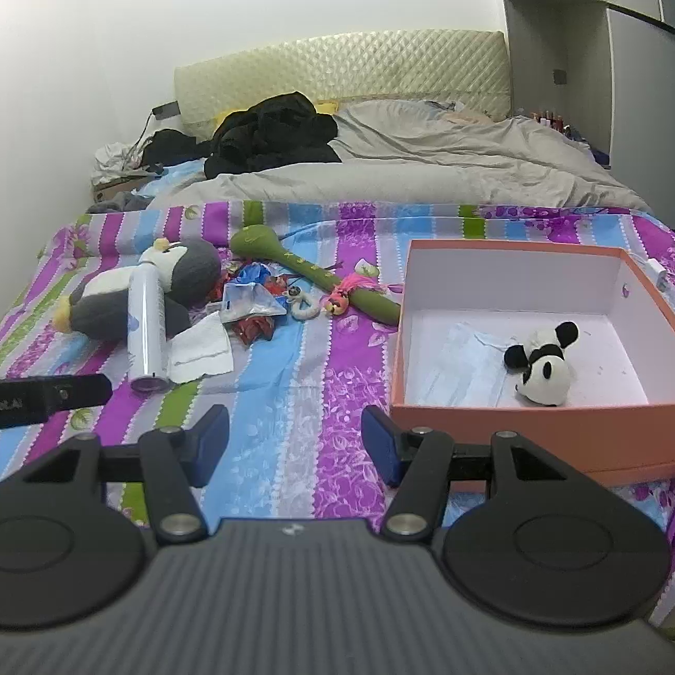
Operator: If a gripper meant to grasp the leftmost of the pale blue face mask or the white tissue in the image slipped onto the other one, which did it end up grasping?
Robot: the pale blue face mask
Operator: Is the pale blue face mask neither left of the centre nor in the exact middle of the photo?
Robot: yes
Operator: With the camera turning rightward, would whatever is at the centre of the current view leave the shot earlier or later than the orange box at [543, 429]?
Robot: earlier
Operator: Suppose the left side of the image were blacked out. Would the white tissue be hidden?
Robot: yes
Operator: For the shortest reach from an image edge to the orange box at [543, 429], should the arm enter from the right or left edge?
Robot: right
